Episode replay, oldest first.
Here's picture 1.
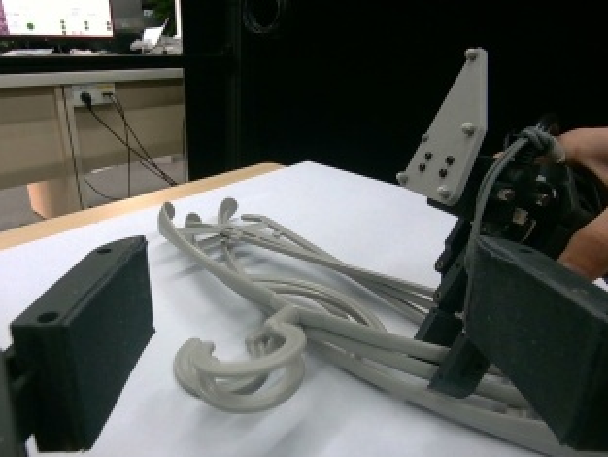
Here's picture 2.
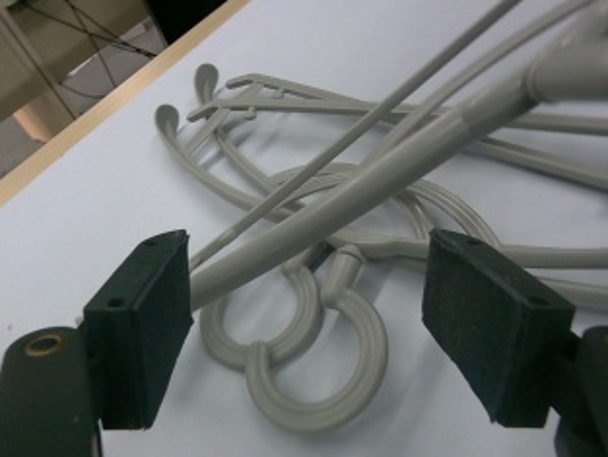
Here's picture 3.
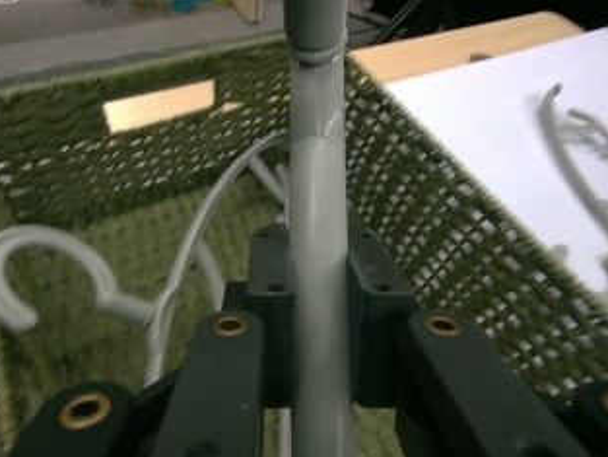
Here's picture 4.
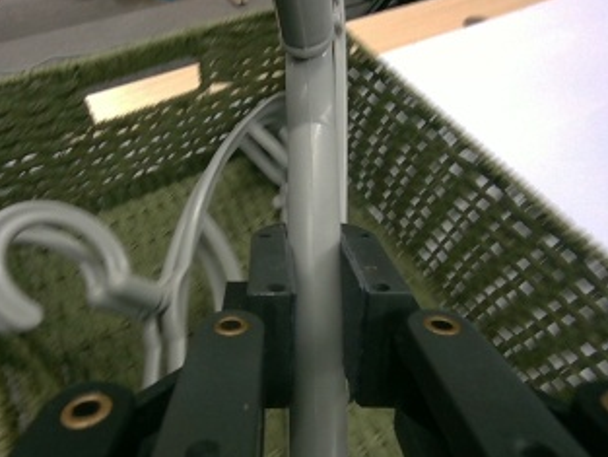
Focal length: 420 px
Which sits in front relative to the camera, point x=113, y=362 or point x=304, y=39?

Point x=304, y=39

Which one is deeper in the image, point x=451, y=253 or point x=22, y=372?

Point x=451, y=253

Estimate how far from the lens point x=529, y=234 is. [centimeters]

23.2 centimetres

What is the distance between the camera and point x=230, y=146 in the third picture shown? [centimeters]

36.0 centimetres

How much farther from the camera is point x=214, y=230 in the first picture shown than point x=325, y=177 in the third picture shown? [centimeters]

34.0 centimetres

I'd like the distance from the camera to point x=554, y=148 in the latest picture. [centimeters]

43.2 centimetres

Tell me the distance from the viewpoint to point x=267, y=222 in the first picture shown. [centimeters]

46.8 centimetres

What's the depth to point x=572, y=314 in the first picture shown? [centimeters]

7.3 centimetres

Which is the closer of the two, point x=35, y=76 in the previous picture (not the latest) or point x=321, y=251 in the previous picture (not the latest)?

Point x=321, y=251 in the previous picture (not the latest)

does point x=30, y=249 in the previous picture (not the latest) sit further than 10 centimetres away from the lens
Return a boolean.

True

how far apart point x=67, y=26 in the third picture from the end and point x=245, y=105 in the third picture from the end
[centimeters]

151.1 centimetres

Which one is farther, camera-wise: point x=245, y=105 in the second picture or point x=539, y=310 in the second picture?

Point x=245, y=105 in the second picture

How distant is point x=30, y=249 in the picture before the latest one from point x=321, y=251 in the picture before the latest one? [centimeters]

28.6 centimetres

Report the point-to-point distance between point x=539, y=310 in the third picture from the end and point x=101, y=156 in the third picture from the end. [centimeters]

37.3 centimetres

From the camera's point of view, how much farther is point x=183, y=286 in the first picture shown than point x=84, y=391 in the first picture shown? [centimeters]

30.8 centimetres

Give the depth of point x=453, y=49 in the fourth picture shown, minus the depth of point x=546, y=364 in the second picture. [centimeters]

43.7 centimetres

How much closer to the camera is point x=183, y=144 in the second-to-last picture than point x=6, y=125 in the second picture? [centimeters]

161.5 centimetres

